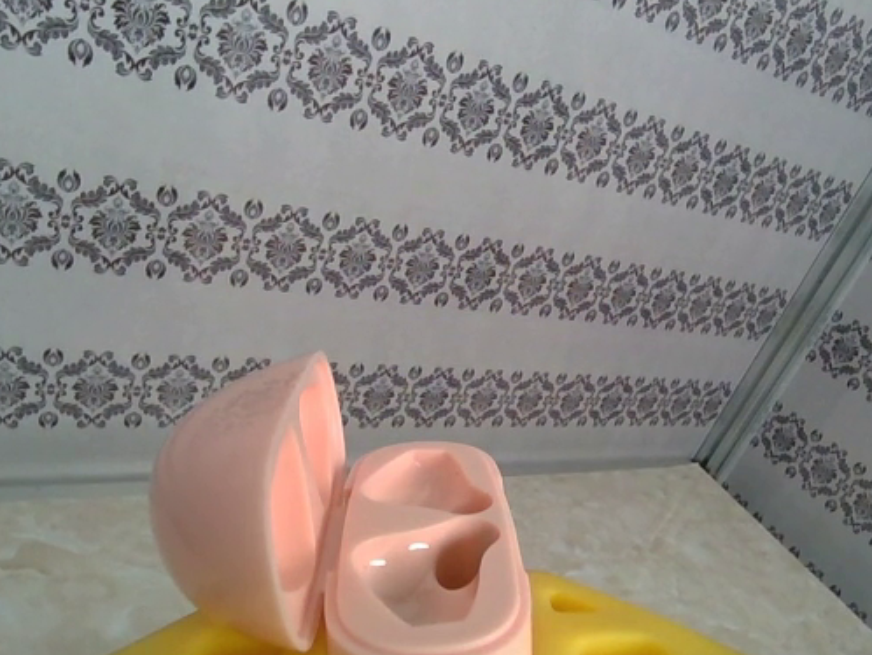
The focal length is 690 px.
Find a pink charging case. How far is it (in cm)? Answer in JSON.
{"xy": [398, 550], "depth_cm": 7.8}
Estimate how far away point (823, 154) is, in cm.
71.2
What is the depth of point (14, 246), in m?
0.443
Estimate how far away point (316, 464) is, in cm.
8.1
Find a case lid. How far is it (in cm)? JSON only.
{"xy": [251, 470], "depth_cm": 6.9}
